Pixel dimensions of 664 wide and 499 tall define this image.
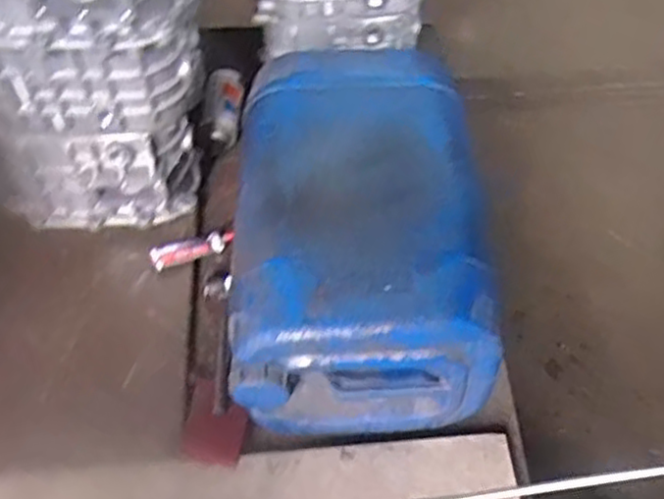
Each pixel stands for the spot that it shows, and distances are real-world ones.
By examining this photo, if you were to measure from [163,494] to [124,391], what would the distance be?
173 millimetres

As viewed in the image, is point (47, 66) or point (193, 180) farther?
point (193, 180)

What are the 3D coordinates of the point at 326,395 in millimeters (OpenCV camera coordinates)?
(-6, 159, 802)

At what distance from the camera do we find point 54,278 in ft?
3.241

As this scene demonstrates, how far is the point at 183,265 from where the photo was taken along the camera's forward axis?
102.4cm

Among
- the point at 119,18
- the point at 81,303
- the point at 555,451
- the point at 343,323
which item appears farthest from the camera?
the point at 555,451

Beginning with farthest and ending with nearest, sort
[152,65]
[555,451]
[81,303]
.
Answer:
[555,451] > [81,303] > [152,65]

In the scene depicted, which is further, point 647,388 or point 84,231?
point 647,388

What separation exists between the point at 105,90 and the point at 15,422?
408mm

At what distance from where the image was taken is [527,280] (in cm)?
148.6

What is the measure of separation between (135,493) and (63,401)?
0.171 meters

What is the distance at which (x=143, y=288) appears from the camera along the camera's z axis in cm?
100.0

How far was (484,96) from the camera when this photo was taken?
1877 millimetres

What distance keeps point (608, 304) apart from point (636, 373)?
147mm

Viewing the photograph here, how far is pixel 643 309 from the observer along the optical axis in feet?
4.816

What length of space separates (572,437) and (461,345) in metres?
0.795

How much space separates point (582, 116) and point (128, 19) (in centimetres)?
145.3

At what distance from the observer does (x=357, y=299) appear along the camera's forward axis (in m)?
0.723

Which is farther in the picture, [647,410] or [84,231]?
[647,410]

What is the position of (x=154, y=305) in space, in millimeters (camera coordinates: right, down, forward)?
(-237, 75, 992)

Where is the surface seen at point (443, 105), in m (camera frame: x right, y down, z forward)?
(0.137, -0.176, 0.894)

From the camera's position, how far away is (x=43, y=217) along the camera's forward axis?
1.081 m

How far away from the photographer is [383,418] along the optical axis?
32.38 inches
